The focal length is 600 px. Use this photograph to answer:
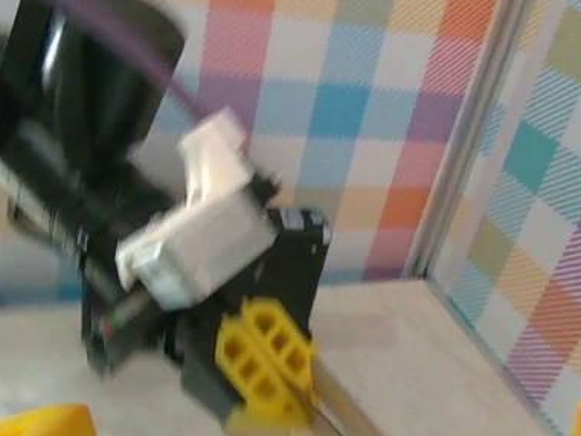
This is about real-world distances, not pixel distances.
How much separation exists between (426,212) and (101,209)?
34.00 inches

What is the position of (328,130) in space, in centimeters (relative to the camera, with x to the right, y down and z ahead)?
(5.9, -13.4, 91.4)

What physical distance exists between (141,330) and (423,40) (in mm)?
745

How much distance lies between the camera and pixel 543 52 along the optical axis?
858 mm

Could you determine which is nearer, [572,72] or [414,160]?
[572,72]

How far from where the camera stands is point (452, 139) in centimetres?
100.5

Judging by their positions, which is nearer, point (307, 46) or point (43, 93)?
point (43, 93)

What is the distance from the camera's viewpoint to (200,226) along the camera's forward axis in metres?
0.214

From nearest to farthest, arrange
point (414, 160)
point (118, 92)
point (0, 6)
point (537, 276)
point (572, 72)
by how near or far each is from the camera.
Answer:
1. point (118, 92)
2. point (0, 6)
3. point (572, 72)
4. point (537, 276)
5. point (414, 160)

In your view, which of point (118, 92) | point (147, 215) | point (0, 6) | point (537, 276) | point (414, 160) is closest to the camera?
point (118, 92)

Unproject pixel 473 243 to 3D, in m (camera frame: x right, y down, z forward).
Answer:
(0.316, 0.043, 1.018)

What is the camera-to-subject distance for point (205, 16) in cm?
76.1

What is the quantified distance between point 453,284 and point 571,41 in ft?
1.508

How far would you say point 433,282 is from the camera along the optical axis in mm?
1111

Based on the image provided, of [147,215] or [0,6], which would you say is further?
[0,6]

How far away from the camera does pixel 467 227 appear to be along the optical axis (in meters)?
1.030

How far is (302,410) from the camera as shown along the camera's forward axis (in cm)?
27.7

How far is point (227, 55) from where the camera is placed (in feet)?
2.617

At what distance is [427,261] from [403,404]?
0.364 metres

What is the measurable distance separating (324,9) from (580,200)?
438 mm

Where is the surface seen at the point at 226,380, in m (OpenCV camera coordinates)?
(-0.028, 0.071, 0.265)

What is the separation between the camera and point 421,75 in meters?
0.914

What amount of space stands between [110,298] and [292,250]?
0.481m
